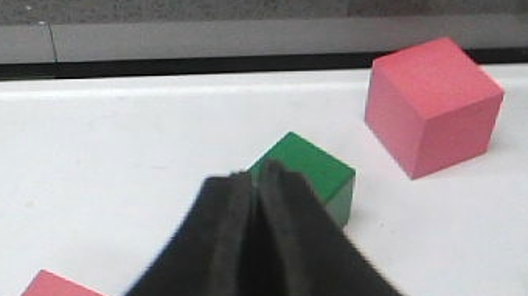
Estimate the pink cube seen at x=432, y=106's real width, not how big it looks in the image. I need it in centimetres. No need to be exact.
9 centimeters
